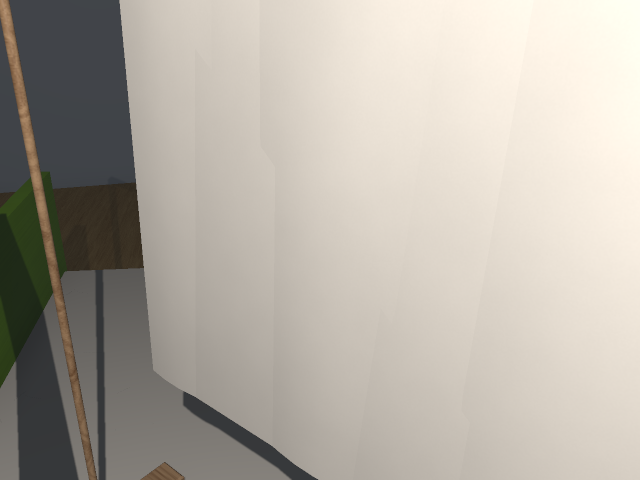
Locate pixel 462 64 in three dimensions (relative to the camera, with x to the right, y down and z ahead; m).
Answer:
(0.041, -0.050, 0.161)

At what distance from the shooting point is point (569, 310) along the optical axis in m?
0.162

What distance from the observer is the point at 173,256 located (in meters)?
0.279

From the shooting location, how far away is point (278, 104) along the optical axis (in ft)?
0.685

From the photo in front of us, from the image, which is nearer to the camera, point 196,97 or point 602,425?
point 602,425

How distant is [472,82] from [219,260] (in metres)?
0.143

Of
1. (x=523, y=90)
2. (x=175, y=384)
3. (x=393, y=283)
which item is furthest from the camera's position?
(x=175, y=384)

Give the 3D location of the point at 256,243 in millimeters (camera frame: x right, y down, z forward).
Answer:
(-27, 1, 239)

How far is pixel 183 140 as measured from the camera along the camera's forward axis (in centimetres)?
24.9

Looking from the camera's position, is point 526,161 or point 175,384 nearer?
point 526,161

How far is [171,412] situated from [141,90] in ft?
1.562

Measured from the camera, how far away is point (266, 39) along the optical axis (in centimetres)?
20.3

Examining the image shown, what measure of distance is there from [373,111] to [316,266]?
66 millimetres

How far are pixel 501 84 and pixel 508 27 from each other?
0.048 ft

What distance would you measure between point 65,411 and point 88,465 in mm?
200

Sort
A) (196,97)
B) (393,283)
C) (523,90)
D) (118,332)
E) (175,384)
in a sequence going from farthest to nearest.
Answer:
(118,332), (175,384), (196,97), (393,283), (523,90)

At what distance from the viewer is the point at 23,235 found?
29.99 inches

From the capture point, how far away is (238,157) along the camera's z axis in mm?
231

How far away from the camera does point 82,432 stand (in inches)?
17.73

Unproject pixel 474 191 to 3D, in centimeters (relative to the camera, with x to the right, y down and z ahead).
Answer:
(4.7, -1.5, 17.1)

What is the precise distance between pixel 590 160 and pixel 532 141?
0.016 m

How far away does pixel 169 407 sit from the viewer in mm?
650
